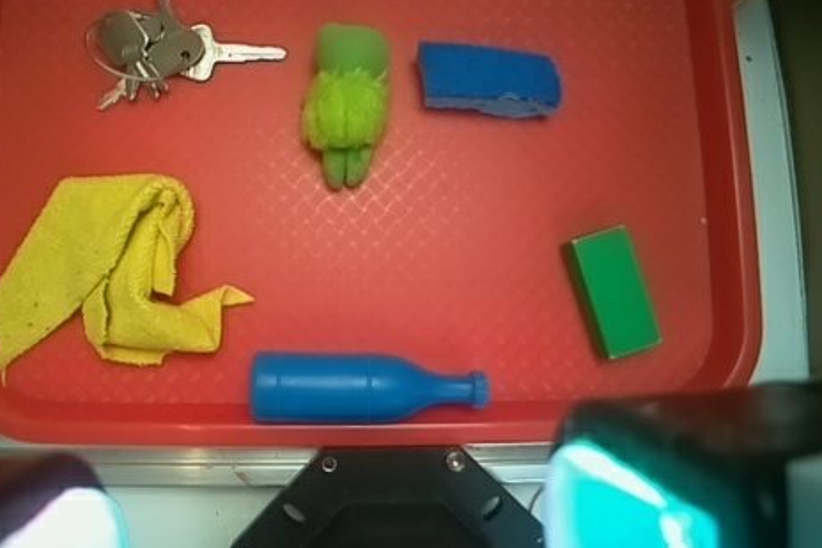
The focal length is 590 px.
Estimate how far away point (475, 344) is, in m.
0.297
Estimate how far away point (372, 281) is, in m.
0.299
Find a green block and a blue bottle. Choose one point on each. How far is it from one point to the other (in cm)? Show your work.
Green block: at (612, 289), depth ≈ 28.7 cm
Blue bottle: at (356, 387), depth ≈ 27.1 cm
Gap in the image plane ≈ 13.5 cm
Depth gap = 28.7 − 27.1 = 1.6 cm
Straight-line distance = √(gap in the image plane² + depth gap²) = √(13.5² + 1.6²) = 13.6 cm
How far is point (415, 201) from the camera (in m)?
0.302
